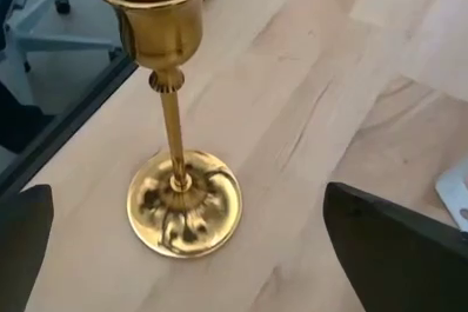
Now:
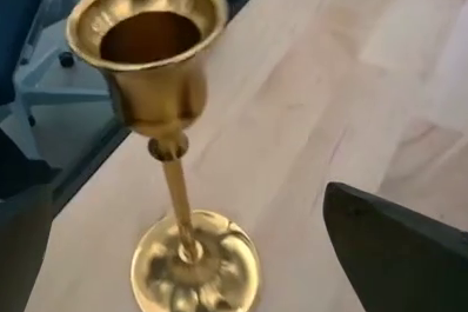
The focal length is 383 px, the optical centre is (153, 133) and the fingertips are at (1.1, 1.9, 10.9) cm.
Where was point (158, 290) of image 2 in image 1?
[152, 216]
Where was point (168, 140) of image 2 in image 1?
[167, 74]
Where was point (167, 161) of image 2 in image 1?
[165, 92]
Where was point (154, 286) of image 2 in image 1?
[148, 214]
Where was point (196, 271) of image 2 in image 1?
[185, 198]
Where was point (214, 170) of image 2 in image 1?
[206, 114]
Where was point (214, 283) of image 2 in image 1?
[199, 210]
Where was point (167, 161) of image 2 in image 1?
[165, 93]
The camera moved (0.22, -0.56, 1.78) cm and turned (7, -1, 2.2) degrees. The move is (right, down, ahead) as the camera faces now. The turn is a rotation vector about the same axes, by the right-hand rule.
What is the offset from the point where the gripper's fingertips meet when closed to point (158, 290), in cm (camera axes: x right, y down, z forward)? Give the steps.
Match in image 1: (152, 216)
Lens distortion: small
Without the rotation = (152, 216) rotated by (-7, 1, -2.2) degrees = (163, 266)
Parallax in y = 266 - 290 = -24 px
Pixels from centre = 266 - 133 = 133 px
Depth = (focal length · move down - pixels from centre · move ahead) / parallax = (383 · (-0.56) - 133 · 1.78) / (-24) = (-214.48 - 236.74) / (-24) = -451.22 / (-24) = 18.8 cm
Right of the camera = (x - centre x) · depth / focal length = (158 - 153) · 18.8 / 383 = 0.2 cm
Down from the camera = (y - centre y) · depth / focal length = (290 - 133) · 18.8 / 383 = 7.7 cm
From the fingertips = (right, down, depth) - fingertips = (0.2, 7.7, 18.8) - (1.1, 1.9, 10.9) = (-0.9, 5.8, 7.9) cm
Is that point where the fingertips would close? no
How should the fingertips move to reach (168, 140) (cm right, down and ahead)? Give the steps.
Match in image 1: (167, 74)
Lens distortion: small
Without the rotation = (167, 74) rotated by (-7, 1, -2.2) degrees = (172, 121)
Parallax in y = 121 - 140 = -19 px
Pixels from centre = 121 - 133 = -12 px
Depth = (focal length · move down - pixels from centre · move ahead) / parallax = (383 · (-0.56) - (-12) · 1.78) / (-19) = (-214.48 - (-21.36)) / (-19) = -193.12 / (-19) = 10.2 cm
Right of the camera = (x - centre x) · depth / focal length = (168 - 153) · 10.2 / 383 = 0.4 cm
Down from the camera = (y - centre y) · depth / focal length = (140 - 133) · 10.2 / 383 = 0.2 cm
From the fingertips = (right, down, depth) - fingertips = (0.4, 0.2, 10.2) - (1.1, 1.9, 10.9) = (-0.7, -1.7, -0.7) cm
Is that point where the fingertips would close? no
